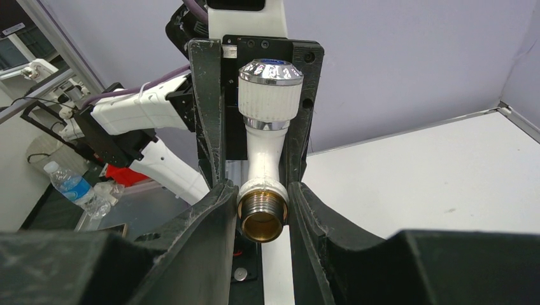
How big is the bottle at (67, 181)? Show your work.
Physical size ≈ 22.5 cm
Opposite edges: (47, 163), (104, 215)
Size in the image = √((104 − 47)² + (215 − 163)²) = 77 px
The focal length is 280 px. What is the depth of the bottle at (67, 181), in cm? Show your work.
Depth = focal length × physical size ÷ size in the image = 280 × 22.5 ÷ 77 = 81.8 cm
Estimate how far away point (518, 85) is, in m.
0.722
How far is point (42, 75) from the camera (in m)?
1.139
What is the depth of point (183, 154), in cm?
87.6
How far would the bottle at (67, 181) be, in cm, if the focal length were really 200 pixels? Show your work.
Depth = focal length × physical size ÷ size in the image = 200 × 22.5 ÷ 77 = 58.4 cm
